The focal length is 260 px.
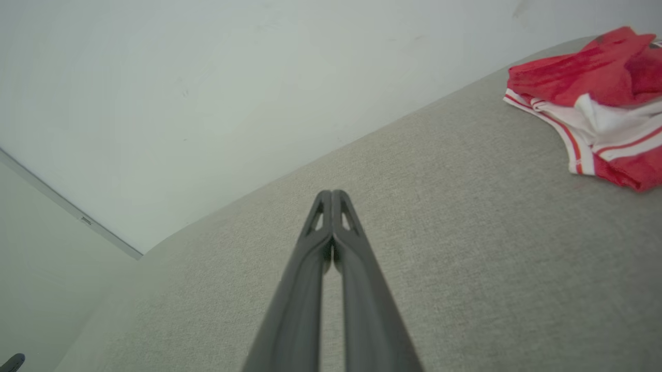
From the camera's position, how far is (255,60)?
0.59 metres

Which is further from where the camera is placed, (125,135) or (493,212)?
(125,135)

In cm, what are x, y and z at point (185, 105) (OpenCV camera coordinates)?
(-38.1, -21.0, 66.8)

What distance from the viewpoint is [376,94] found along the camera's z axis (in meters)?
0.61

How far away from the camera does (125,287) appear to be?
0.56m

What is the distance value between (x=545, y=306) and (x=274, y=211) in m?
0.34

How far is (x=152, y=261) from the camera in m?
0.59

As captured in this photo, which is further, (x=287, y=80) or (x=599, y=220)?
(x=287, y=80)

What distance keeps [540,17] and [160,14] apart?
0.82 metres

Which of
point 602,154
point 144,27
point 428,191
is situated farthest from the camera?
point 144,27

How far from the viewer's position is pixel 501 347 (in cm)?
14.4

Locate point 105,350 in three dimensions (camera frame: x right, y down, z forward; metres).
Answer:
(-0.355, 0.265, 0.380)

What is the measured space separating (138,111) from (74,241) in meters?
0.61

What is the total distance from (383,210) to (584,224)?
0.16 m

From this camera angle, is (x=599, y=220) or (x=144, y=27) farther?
(x=144, y=27)

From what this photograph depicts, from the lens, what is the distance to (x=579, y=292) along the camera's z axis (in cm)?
14.1

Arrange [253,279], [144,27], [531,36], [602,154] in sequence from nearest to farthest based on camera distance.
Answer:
1. [602,154]
2. [253,279]
3. [531,36]
4. [144,27]

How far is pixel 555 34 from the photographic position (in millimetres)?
508

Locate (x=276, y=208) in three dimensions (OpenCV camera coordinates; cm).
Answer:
(-8.5, 4.1, 41.2)

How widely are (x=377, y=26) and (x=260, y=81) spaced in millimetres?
297

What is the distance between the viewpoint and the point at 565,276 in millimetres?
150

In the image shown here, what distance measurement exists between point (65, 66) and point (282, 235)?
79.4 centimetres

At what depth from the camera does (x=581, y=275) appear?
0.15 m
